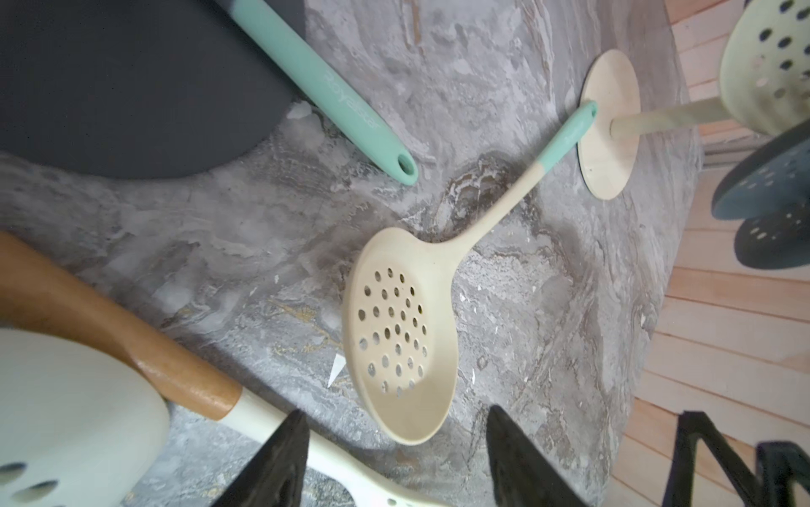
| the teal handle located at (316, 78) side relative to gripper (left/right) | left |
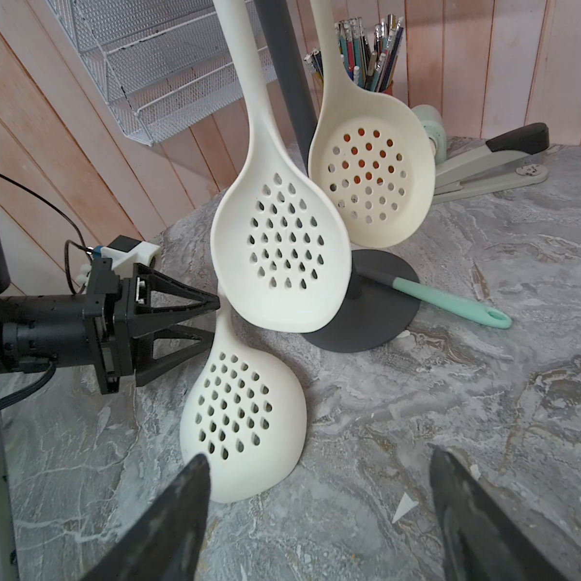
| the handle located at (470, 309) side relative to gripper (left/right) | right |
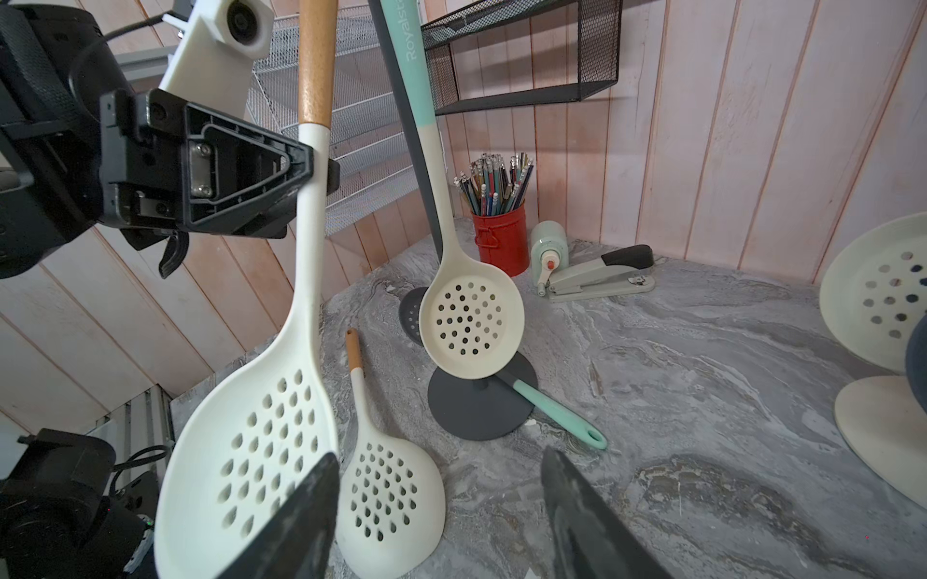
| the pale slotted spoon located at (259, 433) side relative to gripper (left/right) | left |
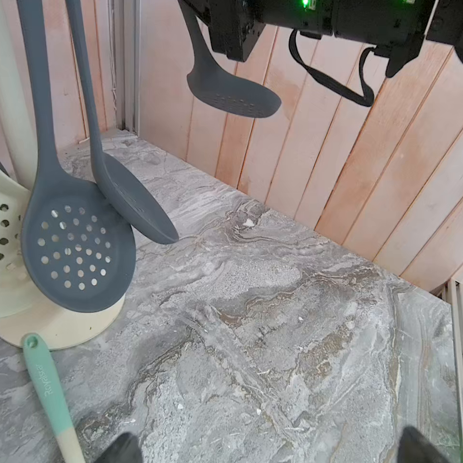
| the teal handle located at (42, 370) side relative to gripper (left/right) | left |
